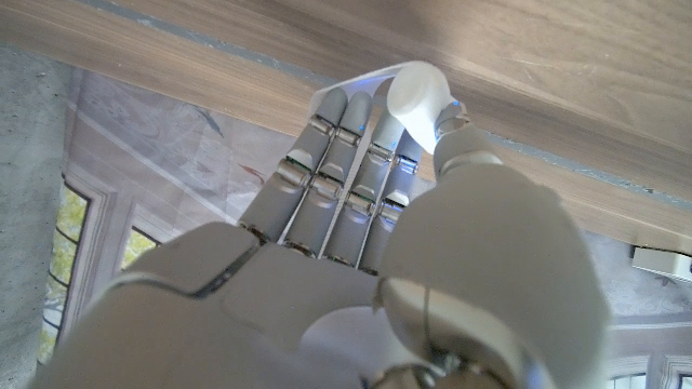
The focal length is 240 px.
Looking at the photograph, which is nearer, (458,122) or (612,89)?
(458,122)

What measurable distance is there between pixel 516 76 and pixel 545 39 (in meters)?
0.030

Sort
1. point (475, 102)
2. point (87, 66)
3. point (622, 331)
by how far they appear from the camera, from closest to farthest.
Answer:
point (475, 102) < point (87, 66) < point (622, 331)

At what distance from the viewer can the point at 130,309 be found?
49 millimetres

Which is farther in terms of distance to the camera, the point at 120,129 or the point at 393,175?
the point at 120,129

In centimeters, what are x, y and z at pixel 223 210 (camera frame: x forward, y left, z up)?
(44.7, 23.6, -1.3)

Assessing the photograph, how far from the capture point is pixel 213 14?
0.172m

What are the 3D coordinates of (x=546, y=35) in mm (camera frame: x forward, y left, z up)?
(116, -95, 75)

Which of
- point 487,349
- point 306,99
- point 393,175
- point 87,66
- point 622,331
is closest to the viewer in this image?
point 487,349

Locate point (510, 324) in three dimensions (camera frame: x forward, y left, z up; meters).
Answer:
(0.043, -0.029, -0.020)

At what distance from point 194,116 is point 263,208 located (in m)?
0.464

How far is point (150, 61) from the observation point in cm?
29.4

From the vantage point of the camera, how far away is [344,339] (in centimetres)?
5.2

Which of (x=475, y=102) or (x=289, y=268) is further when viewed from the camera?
(x=475, y=102)

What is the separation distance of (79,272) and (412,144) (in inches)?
24.91

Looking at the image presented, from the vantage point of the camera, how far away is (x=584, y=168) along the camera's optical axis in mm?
244

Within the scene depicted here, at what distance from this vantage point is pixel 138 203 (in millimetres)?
438

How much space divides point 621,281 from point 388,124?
80.6 centimetres

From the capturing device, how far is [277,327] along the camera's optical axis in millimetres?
54

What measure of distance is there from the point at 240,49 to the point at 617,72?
25.7 cm

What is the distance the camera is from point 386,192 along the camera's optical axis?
12.5 cm

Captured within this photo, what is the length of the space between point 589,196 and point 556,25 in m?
0.322

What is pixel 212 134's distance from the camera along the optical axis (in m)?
0.452
